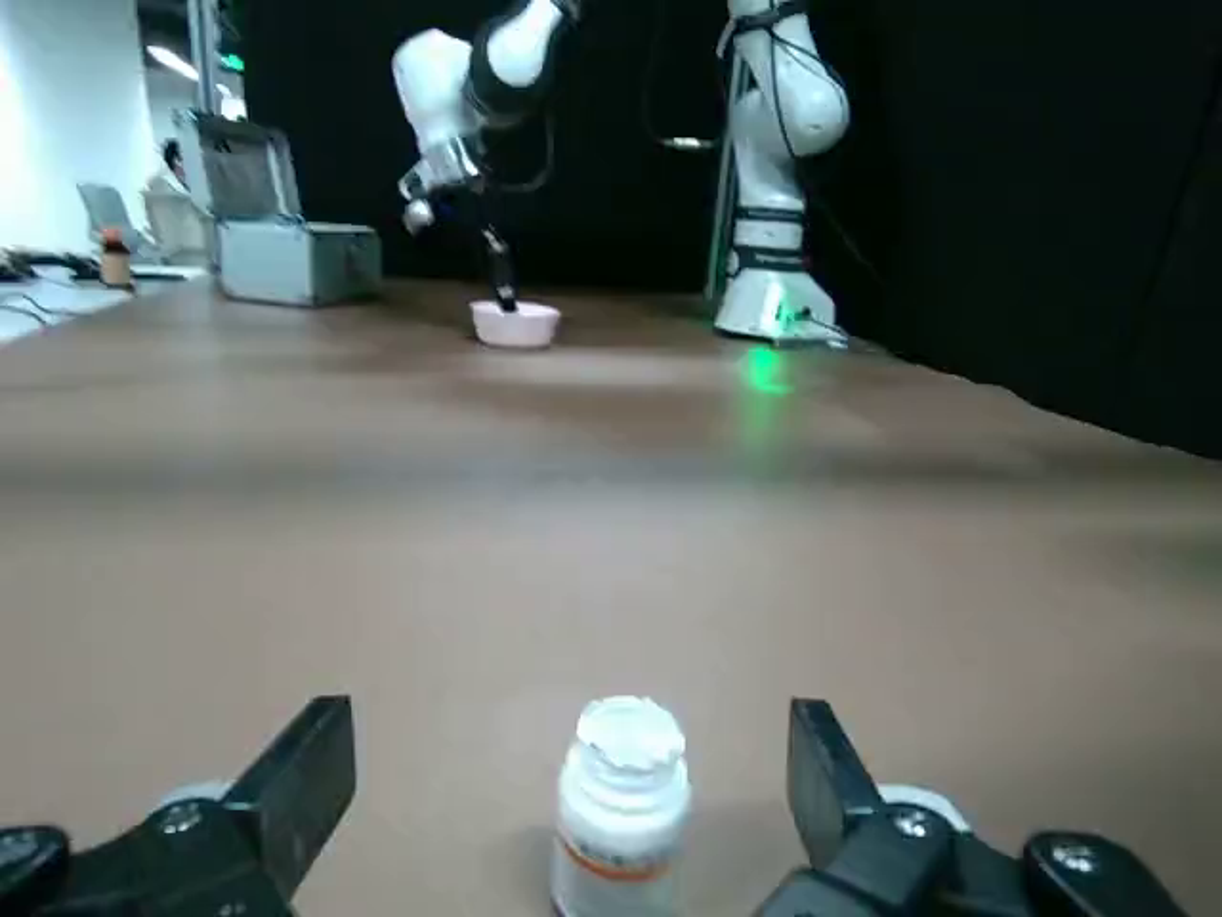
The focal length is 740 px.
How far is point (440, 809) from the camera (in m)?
0.231
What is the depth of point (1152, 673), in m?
0.338
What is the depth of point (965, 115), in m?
1.011
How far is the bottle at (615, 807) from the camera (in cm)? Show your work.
Physical span ≈ 3.4 cm
Opposite edges: (557, 802), (689, 814)
Span in pixels = √((689 - 557)² + (814 - 802)²) = 133 px
Distance = focal length × physical span / span in pixels = 740 × 3.4 / 133 = 18.9 cm
